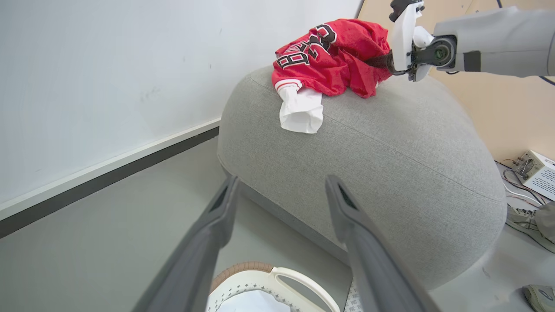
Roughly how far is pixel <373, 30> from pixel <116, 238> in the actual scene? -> That's roughly 659 millimetres.
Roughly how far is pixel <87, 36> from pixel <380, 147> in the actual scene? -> That's roughly 527 millimetres.
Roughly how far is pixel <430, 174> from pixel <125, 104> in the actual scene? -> That's roughly 604 millimetres.
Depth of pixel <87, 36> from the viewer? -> Pixel <87, 36> sits about 341 millimetres away.
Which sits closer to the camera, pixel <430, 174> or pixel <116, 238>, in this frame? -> Pixel <430, 174>, it seems.
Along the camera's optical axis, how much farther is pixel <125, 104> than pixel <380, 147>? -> 117 millimetres.
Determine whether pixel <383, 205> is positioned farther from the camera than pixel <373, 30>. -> no
